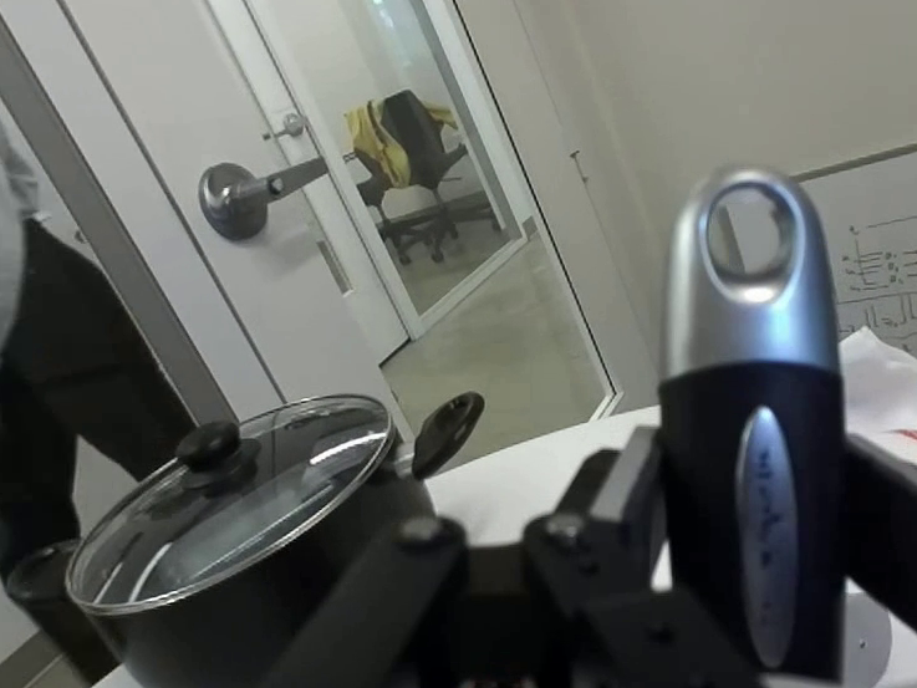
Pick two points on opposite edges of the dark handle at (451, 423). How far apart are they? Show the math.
Actual span ~ 7.2 cm
Opposite edges: (411, 469), (478, 394)
Apparent span = sqrt((478 - 411)**2 + (469 - 394)**2) = 101 px
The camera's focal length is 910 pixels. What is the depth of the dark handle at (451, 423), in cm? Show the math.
Depth = focal length * actual span / apparent span = 910 * 7.2 / 101 = 64.9 cm
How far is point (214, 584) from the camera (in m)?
0.580
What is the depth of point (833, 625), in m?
0.154
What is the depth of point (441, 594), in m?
0.113
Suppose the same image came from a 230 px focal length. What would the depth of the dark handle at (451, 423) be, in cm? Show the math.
Depth = focal length * actual span / apparent span = 230 * 7.2 / 101 = 16.4 cm
